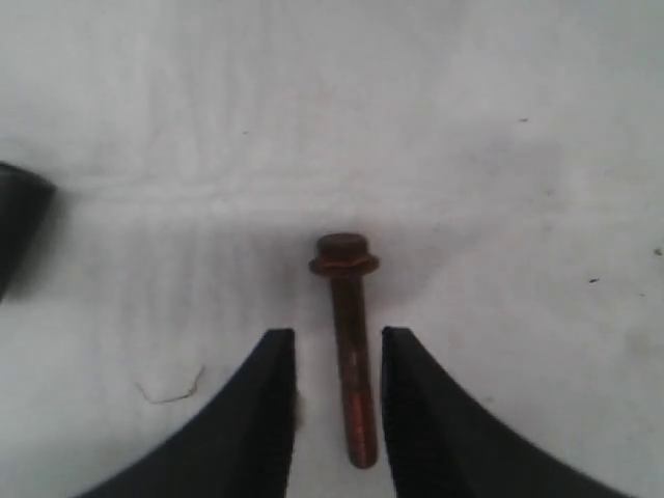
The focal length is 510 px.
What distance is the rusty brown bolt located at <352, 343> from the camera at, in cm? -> 15.0 cm or so.
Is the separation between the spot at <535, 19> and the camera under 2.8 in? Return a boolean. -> false
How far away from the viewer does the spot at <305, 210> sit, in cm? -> That's 15.3 cm.
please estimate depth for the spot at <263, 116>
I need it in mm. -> Its depth is about 147 mm.
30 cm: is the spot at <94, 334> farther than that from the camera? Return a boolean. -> false
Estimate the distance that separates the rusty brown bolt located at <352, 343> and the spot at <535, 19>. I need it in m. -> Just about 0.118 m.
